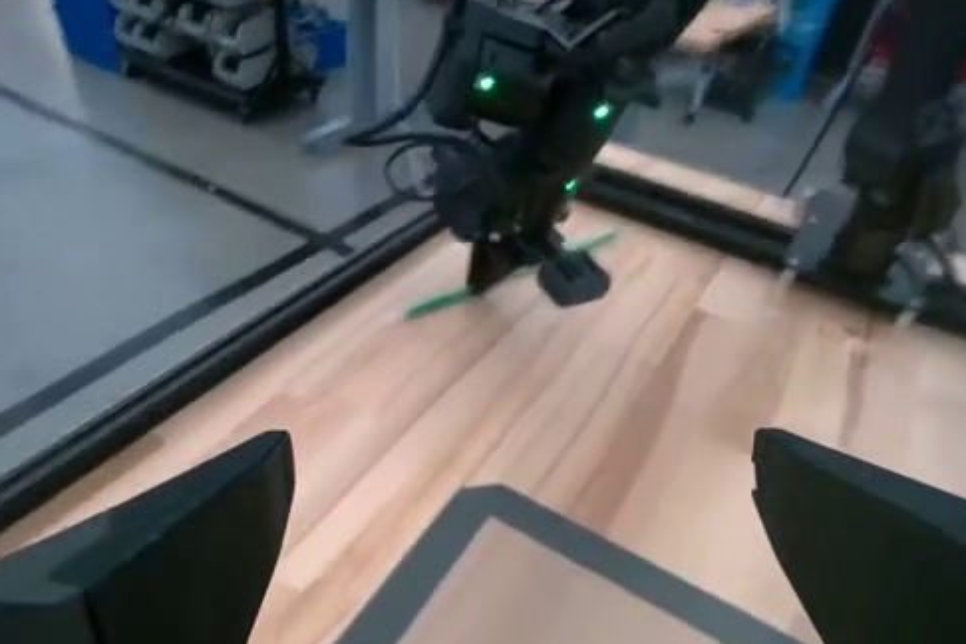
In the approach direction, what's the distance between the fingertips and the green straw @ (440, 303)? 43.6 centimetres
For the green straw @ (440, 303), what's the left/right correction for the gripper? Left 3.7 centimetres
